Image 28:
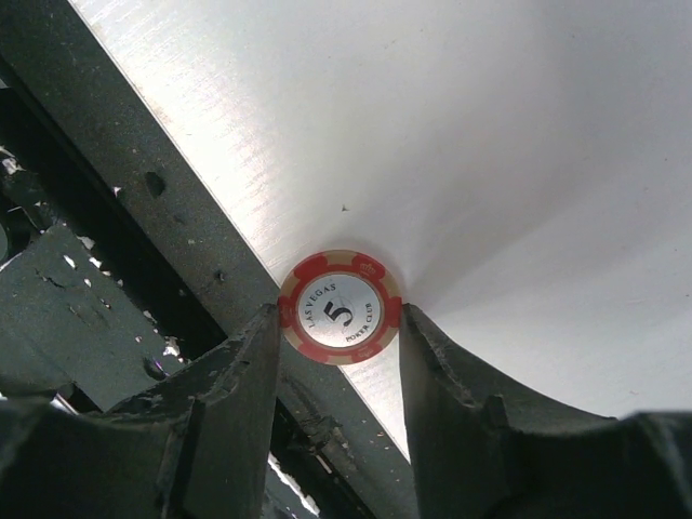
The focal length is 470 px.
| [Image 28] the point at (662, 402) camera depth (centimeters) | 16.4 |
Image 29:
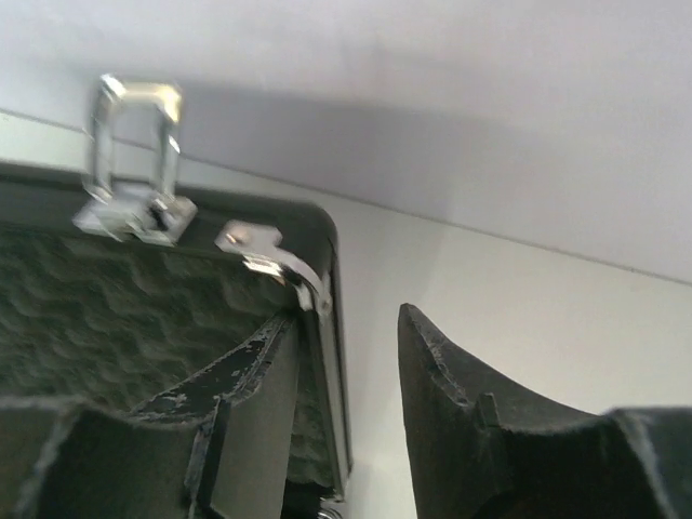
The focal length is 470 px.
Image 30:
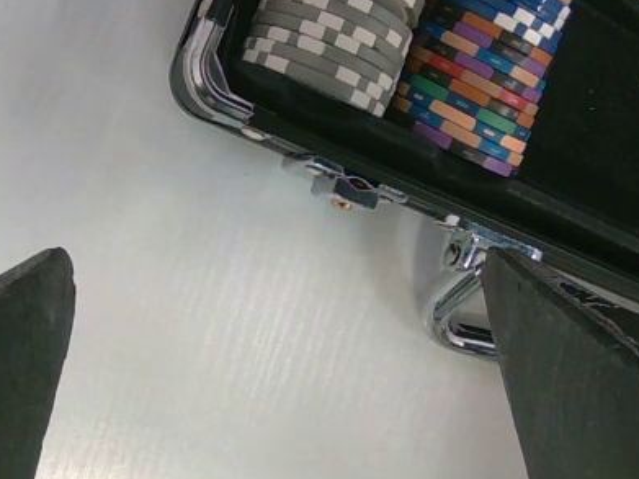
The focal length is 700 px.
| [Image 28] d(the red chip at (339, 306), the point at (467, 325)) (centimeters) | 4.4 |
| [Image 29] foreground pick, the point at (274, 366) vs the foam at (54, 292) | point at (274, 366) |
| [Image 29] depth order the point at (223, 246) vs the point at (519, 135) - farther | point at (519, 135) |
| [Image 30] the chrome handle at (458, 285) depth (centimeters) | 21.1 |
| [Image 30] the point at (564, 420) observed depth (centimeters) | 11.2 |
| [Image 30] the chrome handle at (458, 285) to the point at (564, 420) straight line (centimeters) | 9.9 |
